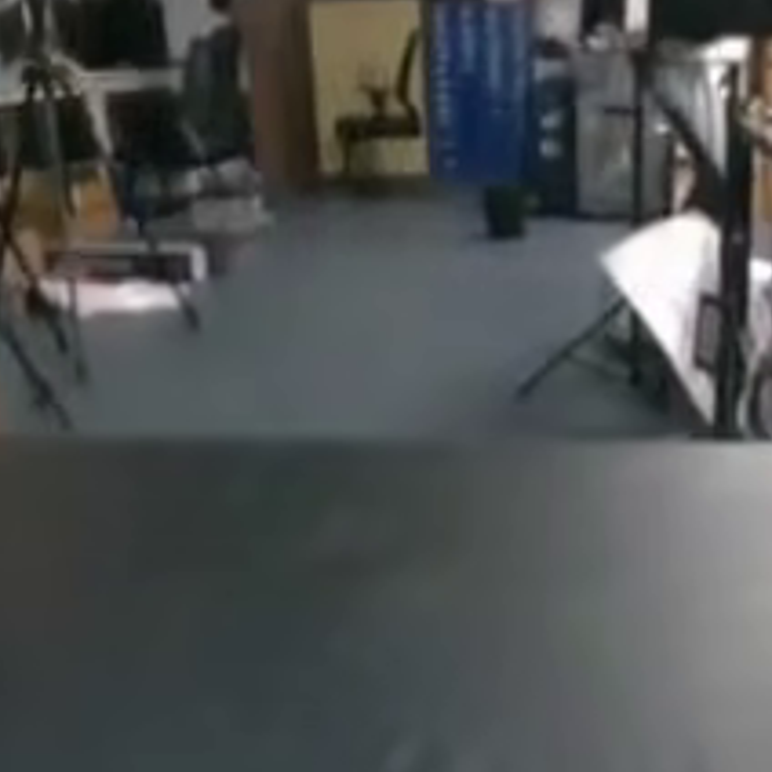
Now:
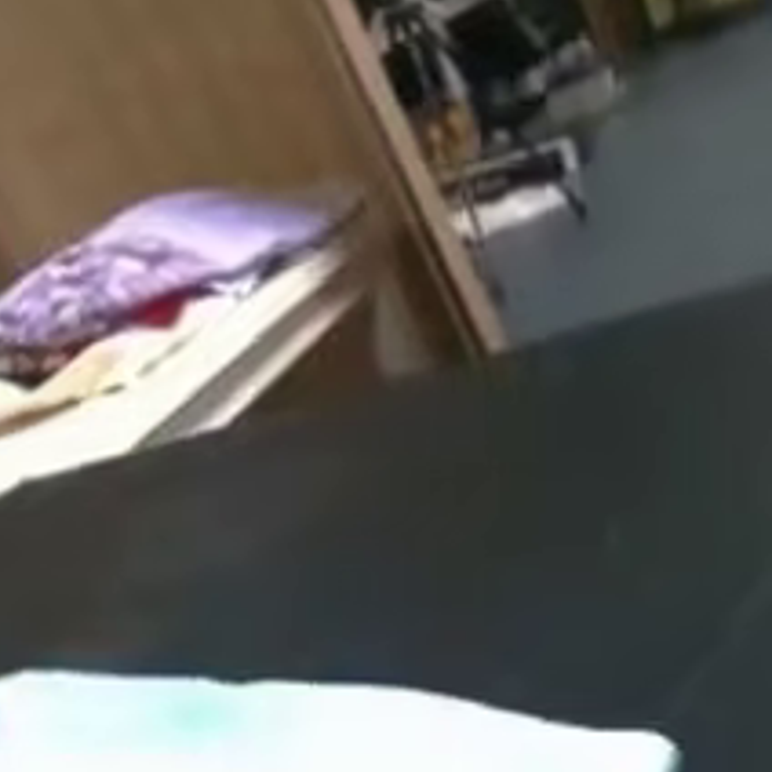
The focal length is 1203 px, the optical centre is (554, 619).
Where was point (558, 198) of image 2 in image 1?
[172, 300]
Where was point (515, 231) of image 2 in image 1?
[120, 318]
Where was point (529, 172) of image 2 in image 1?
[151, 267]
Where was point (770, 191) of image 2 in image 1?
[373, 356]
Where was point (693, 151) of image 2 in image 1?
[316, 298]
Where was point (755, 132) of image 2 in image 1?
[377, 300]
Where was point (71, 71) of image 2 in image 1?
out of view
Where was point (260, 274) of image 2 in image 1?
out of view
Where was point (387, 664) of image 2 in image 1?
out of view
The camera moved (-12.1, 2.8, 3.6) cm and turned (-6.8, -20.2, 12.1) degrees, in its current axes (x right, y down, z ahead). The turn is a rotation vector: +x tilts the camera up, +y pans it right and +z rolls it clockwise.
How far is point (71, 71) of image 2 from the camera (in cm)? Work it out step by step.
Same point in image 1: out of view, so can't triangulate
Estimated depth ≈ 139.8 cm
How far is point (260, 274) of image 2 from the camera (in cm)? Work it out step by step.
Same point in image 1: out of view, so can't triangulate
Estimated depth ≈ 105.0 cm
